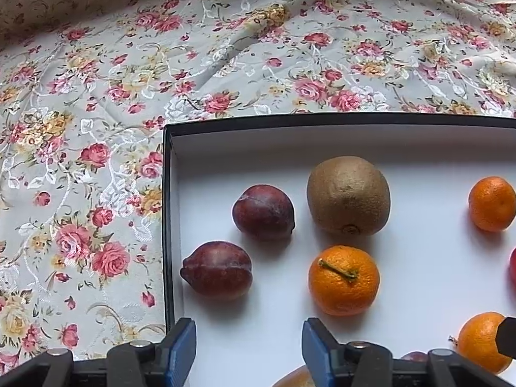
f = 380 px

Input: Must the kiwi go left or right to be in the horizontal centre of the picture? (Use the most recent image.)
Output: left
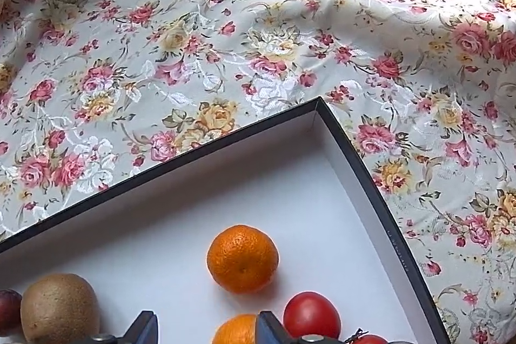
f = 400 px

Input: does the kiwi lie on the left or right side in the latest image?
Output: left
